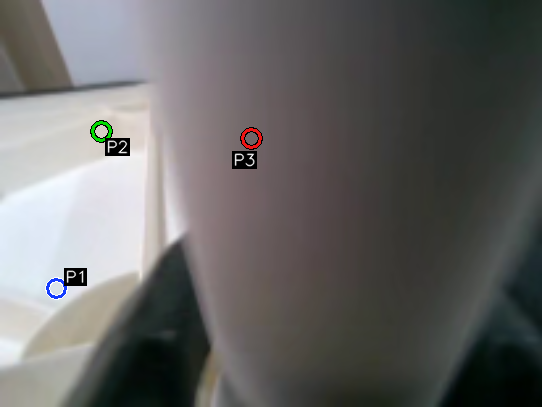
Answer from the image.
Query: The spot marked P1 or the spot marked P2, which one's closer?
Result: The spot marked P1 is in front.
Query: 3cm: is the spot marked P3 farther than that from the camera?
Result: yep
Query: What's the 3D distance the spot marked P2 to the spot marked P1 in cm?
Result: Roughly 15.6cm in a straight line.
